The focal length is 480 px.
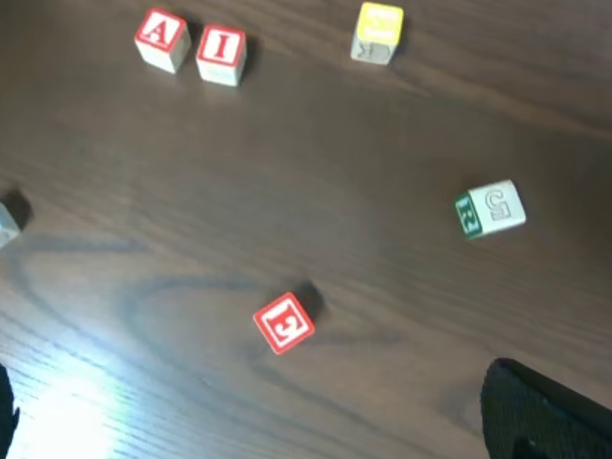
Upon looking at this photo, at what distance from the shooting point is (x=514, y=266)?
36.5 centimetres

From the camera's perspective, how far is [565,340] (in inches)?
14.14

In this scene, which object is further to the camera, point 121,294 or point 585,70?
point 585,70

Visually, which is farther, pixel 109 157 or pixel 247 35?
pixel 247 35

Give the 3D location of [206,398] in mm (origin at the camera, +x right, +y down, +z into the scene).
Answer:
(-70, 117, 331)

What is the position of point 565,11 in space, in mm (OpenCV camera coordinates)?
(201, -172, 406)

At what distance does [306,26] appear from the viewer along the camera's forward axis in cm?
38.7

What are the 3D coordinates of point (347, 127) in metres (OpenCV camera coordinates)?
(0.030, -0.078, 0.374)

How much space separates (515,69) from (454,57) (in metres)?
0.05

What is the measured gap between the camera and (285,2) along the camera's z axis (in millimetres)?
389

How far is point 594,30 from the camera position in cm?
40.5

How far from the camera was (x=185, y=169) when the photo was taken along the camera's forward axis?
0.36 meters

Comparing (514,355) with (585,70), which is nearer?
(514,355)

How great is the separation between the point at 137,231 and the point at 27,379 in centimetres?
13.1

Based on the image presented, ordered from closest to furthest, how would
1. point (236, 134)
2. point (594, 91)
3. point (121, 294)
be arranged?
point (121, 294) → point (236, 134) → point (594, 91)

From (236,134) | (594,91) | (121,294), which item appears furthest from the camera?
(594,91)

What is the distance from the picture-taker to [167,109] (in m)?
0.36

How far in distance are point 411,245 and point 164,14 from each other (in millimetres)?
249

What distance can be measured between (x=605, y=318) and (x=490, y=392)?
0.32 metres

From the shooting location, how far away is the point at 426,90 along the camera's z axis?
38.5cm

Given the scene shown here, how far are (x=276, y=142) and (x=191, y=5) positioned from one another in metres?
0.14

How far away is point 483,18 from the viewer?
40.0 centimetres

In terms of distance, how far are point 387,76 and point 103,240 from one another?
0.25 metres
